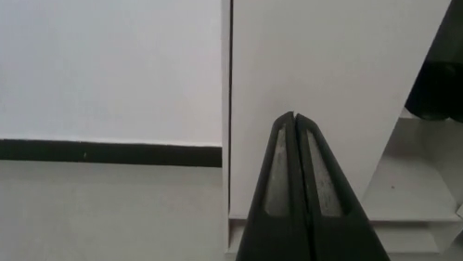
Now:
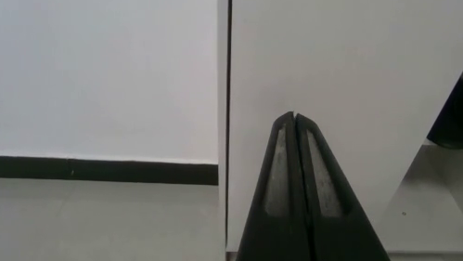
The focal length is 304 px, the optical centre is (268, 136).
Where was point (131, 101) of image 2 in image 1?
[141, 86]
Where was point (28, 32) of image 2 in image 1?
[48, 21]
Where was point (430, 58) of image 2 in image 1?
[405, 32]
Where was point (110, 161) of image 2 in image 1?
[121, 144]
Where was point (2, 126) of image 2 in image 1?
[21, 111]
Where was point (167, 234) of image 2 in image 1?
[175, 210]
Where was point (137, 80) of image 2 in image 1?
[147, 66]
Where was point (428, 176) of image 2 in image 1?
[415, 154]
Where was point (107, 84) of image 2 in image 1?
[119, 70]
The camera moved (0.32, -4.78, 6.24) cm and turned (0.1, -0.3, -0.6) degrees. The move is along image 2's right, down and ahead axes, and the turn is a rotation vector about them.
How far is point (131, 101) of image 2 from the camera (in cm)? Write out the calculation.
Match in image 1: (141, 86)
Lens distortion: small
Corrected for the turn = (141, 86) rotated by (-0.1, 0.3, 0.6) degrees = (143, 85)
Disparity in y = 85 - 101 = -16 px
Pixels from centre = 85 - 136 = -51 px
Depth = (focal length · move down - pixels from centre · move ahead) / disparity = (304 · (-4.78) - (-51) · 6.24) / (-16) = (-1453.12 - (-318.24)) / (-16) = -1134.88 / (-16) = 70.9 cm
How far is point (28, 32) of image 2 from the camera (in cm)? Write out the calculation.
Match in image 1: (48, 21)
Lens distortion: small
Corrected for the turn = (48, 21) rotated by (-0.1, 0.3, 0.6) degrees = (52, 20)
Disparity in x = 52 - 28 = 24 px
Pixels from centre = 52 - 268 = -216 px
Depth = (focal length · move right - pixels from centre · move ahead) / disparity = (304 · 0.32 - (-216) · 6.24) / 24 = (97.28 - (-1347.84)) / 24 = 1445.12 / 24 = 60.2 cm
